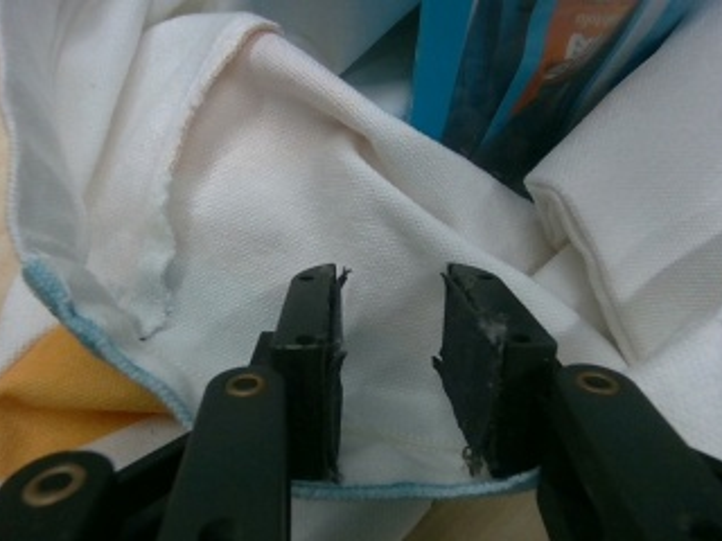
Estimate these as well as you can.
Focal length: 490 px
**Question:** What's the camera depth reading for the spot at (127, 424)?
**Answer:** 102 mm

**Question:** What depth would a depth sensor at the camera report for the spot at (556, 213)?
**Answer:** 105 mm

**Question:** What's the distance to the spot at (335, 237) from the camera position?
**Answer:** 125 mm

